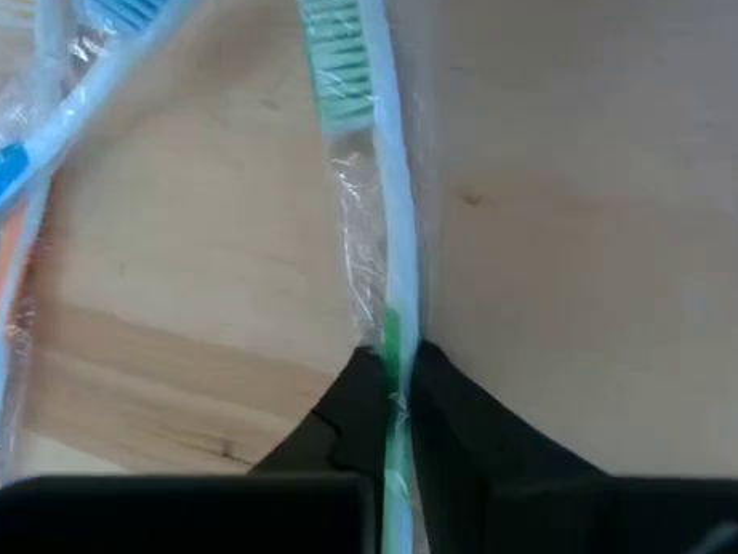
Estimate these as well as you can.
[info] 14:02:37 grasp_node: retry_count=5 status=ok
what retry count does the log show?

5

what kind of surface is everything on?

a light wooden surface

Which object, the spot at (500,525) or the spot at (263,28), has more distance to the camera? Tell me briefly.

That's the spot at (263,28).

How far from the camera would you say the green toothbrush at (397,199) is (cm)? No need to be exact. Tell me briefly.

Estimated at 10 cm.

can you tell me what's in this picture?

a black gripper is holding a green and white toothbrush in a clear plastic wrapper, with more wrapped toothbrushes off to the left on a wooden surface.

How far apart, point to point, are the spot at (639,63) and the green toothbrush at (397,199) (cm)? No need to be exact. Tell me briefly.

Looks like 5 cm.

